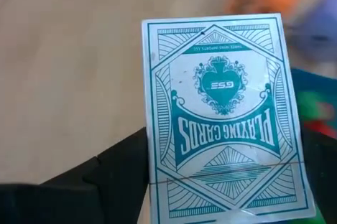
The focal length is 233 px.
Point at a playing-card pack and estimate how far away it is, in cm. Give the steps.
Location: (223, 121)
Opposite edges: (146, 124), (297, 116)
Apparent span = √((297 - 146)² + (124 - 116)²) = 151 px
True span ≈ 6.3 cm
Distance from the camera = focal length × true span / apparent span = 233 × 6.3 / 151 = 9.7 cm
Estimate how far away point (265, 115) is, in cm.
9.7
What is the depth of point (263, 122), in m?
0.10
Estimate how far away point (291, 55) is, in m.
0.36
